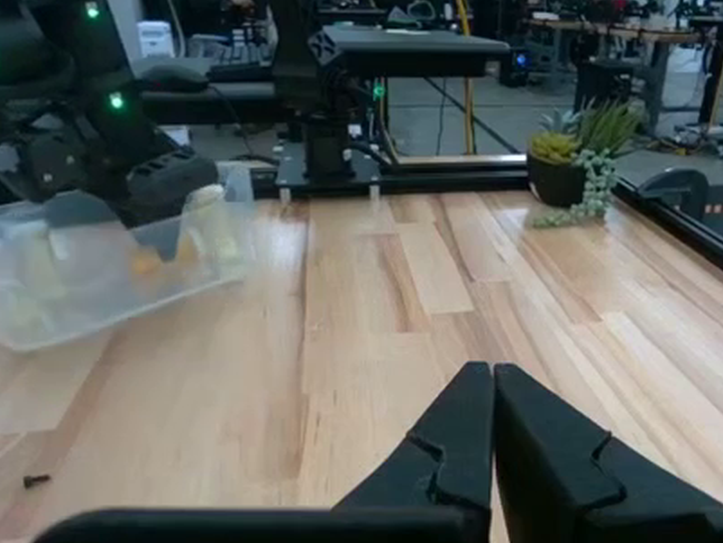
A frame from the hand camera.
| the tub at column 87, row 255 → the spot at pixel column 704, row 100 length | 513.2 cm. |
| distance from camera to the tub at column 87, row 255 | 42.2 cm. |
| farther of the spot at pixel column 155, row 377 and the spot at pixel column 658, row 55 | The spot at pixel column 658, row 55. |
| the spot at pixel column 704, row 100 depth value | 438.3 cm. |
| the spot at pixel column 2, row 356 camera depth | 43.1 cm. |
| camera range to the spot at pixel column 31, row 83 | 40.4 cm. |
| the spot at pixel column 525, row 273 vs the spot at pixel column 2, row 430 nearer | The spot at pixel column 2, row 430. |
